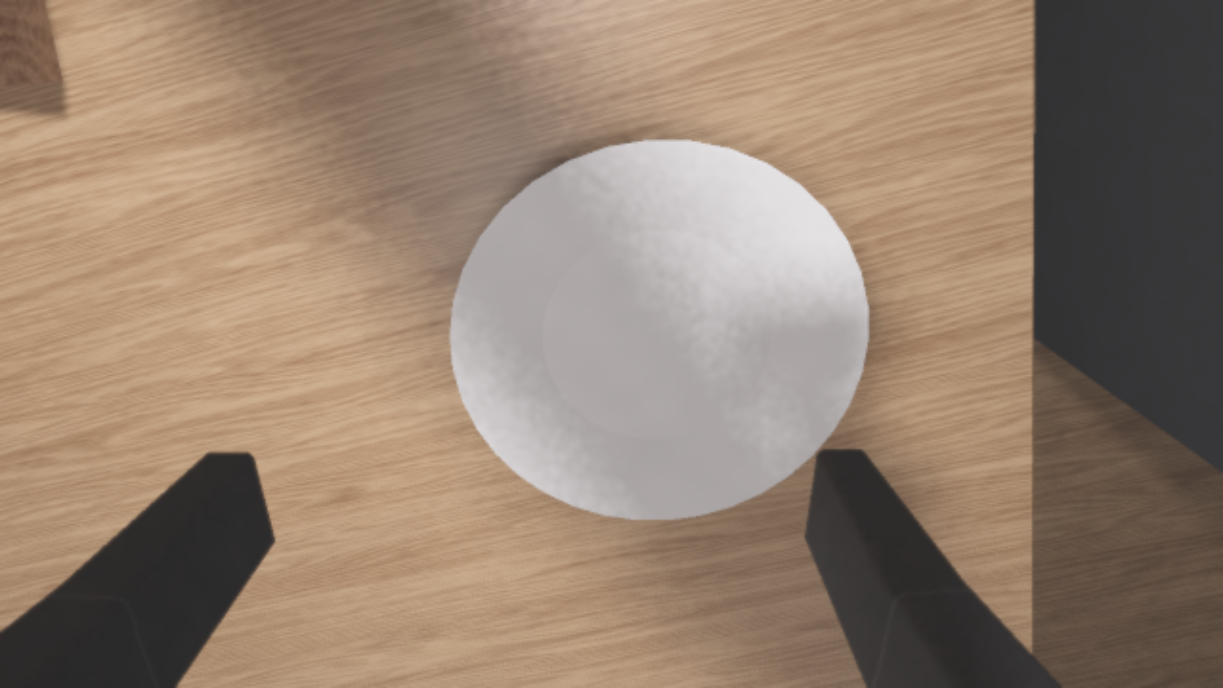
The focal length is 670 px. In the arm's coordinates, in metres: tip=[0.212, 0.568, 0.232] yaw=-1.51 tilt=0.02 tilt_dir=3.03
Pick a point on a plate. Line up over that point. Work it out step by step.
Plate: at (660, 329)
Spot straight below the gripper: (587, 169)
Error right in the image ≈ 0.040 m
Error up in the image ≈ -0.094 m
Image right, in the arm's axes = (cos(yaw), sin(yaw)) = (cos(-1.51), sin(-1.51)) = (0.061, -0.998)
Image up, in the arm's axes = (-sin(yaw), cos(yaw)) = (0.998, 0.061)
Move = error right * image right + error up * image up = 0.040 * (0.061, -0.998) + (-0.094) * (0.998, 0.061) = (-0.091, -0.046) m
Goal = tip + move = (0.212, 0.568) + (-0.091, -0.046) = (0.121, 0.522) m
Distance to move = sqrt((-0.091)^2 + (-0.046)^2) = 0.102 m
Lined up before moving (within 0.02 m)? 0.102 >= 0.02, so no
